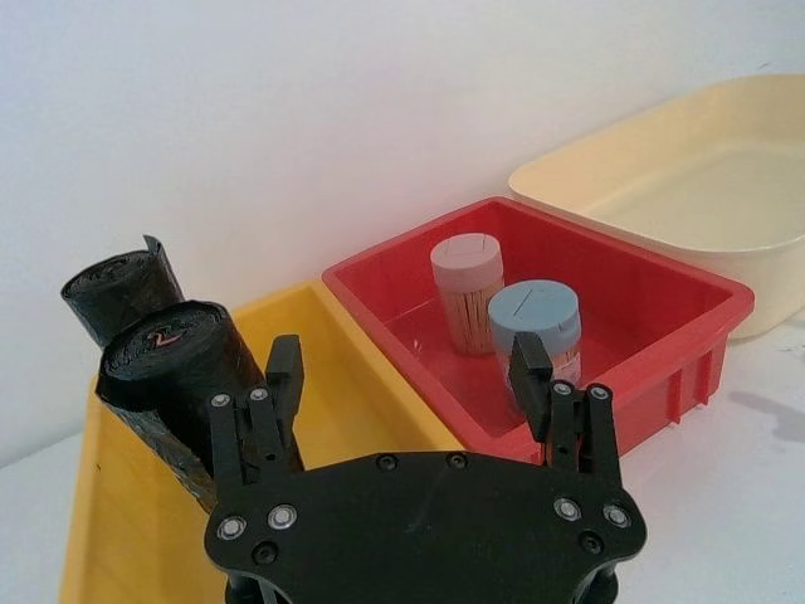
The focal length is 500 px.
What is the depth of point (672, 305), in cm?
32.0
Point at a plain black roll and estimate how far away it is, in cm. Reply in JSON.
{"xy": [117, 287], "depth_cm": 23.8}
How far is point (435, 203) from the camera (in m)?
0.513
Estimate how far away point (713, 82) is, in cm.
64.9
